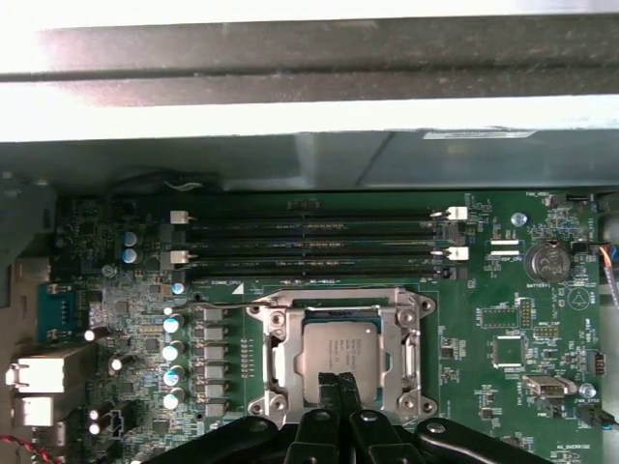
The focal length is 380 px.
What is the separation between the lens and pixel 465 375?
209 mm

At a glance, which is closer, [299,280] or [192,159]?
[192,159]

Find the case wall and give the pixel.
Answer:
(309, 159)

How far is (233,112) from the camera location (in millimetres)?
64

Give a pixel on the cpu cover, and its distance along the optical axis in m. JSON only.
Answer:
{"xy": [280, 333], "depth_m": 0.208}

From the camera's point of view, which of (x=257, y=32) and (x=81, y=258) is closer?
(x=257, y=32)

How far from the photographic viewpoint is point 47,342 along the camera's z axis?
20.6 centimetres

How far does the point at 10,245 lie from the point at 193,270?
8.2 cm

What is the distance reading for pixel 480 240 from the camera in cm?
21.1

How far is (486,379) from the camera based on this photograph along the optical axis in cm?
20.9

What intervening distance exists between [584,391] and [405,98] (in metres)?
0.22

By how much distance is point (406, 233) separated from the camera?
0.21 metres

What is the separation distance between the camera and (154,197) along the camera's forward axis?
21.4 cm

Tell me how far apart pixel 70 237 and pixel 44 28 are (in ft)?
0.59

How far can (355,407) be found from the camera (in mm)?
120

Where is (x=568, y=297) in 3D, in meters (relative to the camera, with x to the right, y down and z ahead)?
(0.143, 0.034, 0.210)

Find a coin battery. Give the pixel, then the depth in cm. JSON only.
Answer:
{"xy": [545, 261], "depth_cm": 20.4}

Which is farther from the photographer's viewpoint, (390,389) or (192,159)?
(390,389)

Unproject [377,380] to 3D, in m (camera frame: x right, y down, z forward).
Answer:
(0.036, 0.077, 0.203)

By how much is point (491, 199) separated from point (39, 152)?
0.688 ft
